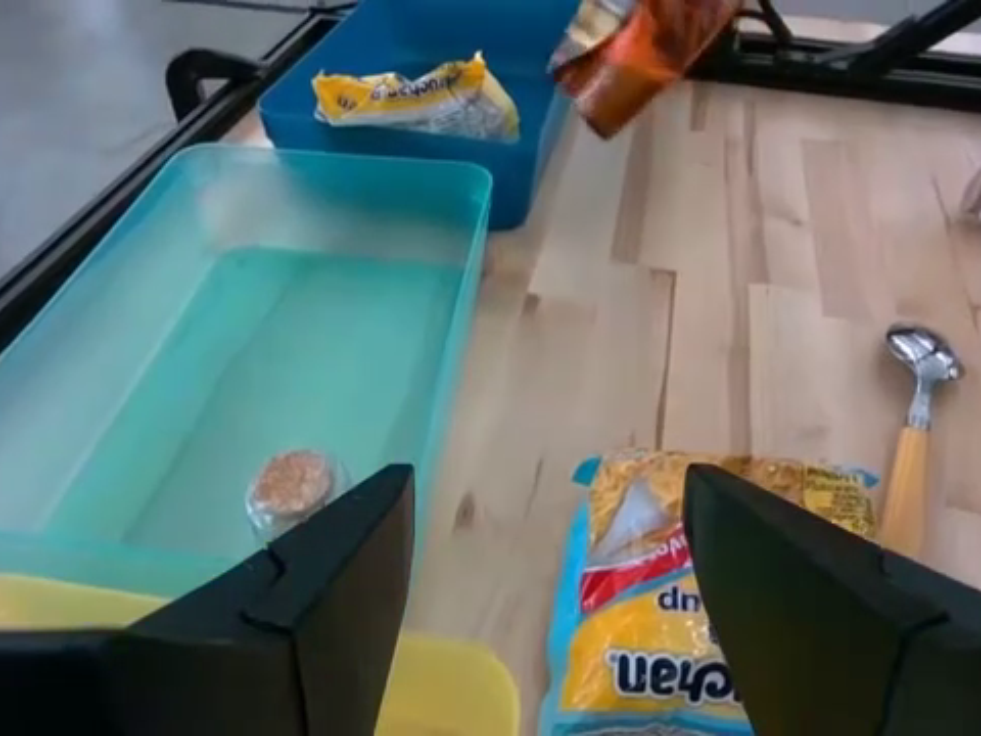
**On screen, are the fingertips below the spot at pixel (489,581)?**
no

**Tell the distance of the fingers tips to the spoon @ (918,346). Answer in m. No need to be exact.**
0.34 m

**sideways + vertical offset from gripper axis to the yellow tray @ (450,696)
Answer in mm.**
left 25 mm, down 124 mm

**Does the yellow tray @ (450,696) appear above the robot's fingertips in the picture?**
no

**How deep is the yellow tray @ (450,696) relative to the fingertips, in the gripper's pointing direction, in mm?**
77 mm

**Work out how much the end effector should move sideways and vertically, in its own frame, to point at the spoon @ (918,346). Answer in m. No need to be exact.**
right 0.22 m, down 0.05 m

